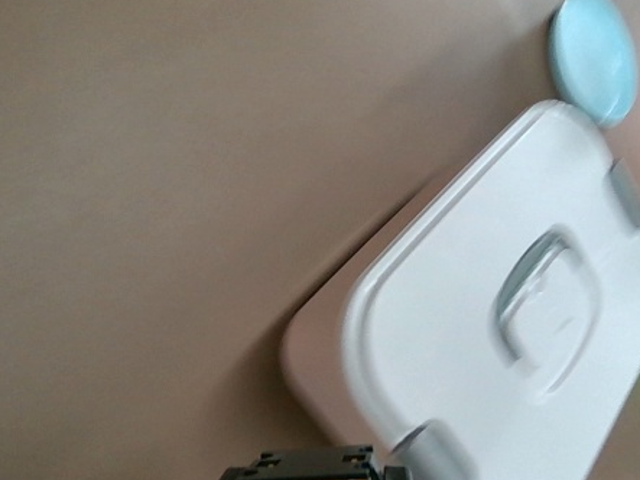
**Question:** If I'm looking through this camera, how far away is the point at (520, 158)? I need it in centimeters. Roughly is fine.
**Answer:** Estimated at 42 cm.

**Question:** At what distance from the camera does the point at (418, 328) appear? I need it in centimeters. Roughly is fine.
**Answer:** It's about 33 cm away.

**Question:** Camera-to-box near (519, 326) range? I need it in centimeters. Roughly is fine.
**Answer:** 38 cm.

